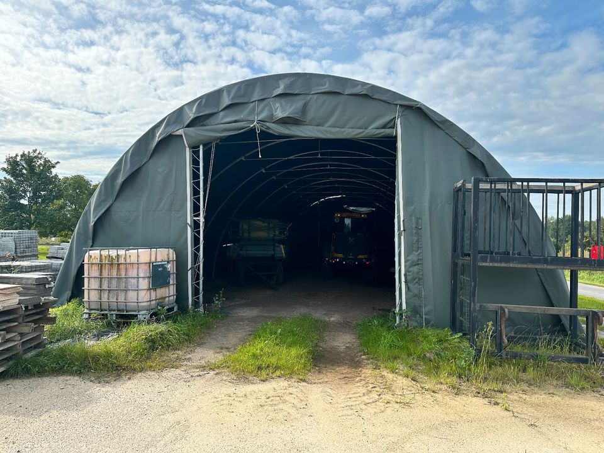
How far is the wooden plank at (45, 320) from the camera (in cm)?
627.3
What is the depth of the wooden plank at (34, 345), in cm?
603.1
